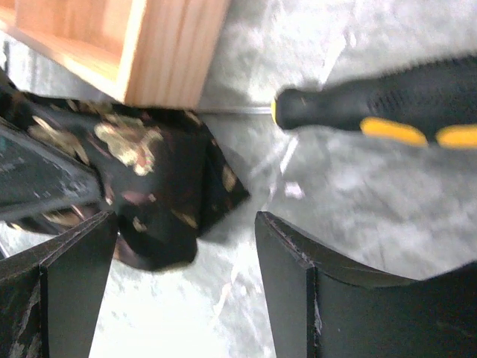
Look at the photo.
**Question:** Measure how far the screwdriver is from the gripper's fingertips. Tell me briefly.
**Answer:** 4.0 inches.

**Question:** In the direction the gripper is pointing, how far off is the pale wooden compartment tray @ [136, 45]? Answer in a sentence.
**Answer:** I'd say 1.5 inches.

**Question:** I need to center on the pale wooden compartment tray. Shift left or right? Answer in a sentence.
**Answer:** The answer is left.

